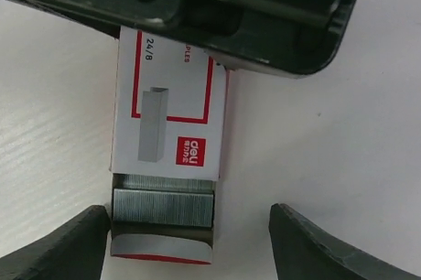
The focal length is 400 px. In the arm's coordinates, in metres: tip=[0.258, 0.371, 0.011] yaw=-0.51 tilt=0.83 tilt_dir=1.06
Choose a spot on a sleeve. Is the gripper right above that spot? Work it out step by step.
Sleeve: pixel (171, 121)
Where the gripper would land: (186, 211)
Error right in the image ≈ -0.006 m
Error up in the image ≈ 0.033 m
Image right, in the arm's axes = (cos(yaw), sin(yaw)) = (cos(-0.51), sin(-0.51)) = (0.873, -0.488)
Image up, in the arm's axes = (-sin(yaw), cos(yaw)) = (0.488, 0.873)
Move = error right × image right + error up × image up = -0.006 × (0.873, -0.488) + 0.033 × (0.488, 0.873) = (0.011, 0.032) m
Target = tip + move = (0.258, 0.371) + (0.011, 0.032) = (0.269, 0.403) m
Length of the move = √(0.011² + 0.032²) = 0.034 m
Lined up (within 0.02 m)? 0.034 ≥ 0.02, so no
